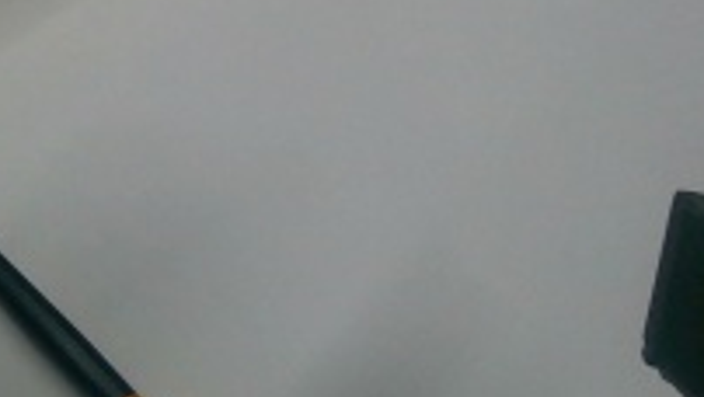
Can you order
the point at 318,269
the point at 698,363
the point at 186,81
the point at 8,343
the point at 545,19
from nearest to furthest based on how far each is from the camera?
1. the point at 698,363
2. the point at 8,343
3. the point at 318,269
4. the point at 186,81
5. the point at 545,19

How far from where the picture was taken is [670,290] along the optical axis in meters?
0.093

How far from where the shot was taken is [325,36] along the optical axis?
0.778 feet

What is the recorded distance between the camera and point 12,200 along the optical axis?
0.580 ft

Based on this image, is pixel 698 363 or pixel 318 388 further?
pixel 318 388

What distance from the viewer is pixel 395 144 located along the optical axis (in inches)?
8.51

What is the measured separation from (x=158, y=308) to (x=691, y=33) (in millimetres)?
205

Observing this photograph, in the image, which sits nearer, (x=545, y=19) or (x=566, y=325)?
(x=566, y=325)

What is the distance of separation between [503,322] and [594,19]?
0.420 ft

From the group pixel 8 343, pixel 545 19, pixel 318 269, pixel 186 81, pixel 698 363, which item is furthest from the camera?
pixel 545 19

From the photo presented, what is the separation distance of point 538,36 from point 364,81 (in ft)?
0.216

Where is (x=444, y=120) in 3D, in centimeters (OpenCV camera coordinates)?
(2.5, -2.3, 22.6)

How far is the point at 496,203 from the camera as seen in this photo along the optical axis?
212 millimetres

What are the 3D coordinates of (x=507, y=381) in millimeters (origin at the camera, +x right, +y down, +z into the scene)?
(34, 41, 181)

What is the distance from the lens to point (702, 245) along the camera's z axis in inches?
3.50

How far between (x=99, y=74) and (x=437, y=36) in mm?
108

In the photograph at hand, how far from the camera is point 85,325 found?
163mm

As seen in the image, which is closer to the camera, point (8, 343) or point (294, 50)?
point (8, 343)

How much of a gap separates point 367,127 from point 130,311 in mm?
87

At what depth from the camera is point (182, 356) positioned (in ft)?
0.540

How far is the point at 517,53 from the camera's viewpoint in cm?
25.0

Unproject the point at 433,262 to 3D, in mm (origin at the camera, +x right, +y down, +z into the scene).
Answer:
(19, 16, 196)

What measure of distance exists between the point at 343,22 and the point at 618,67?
88 millimetres
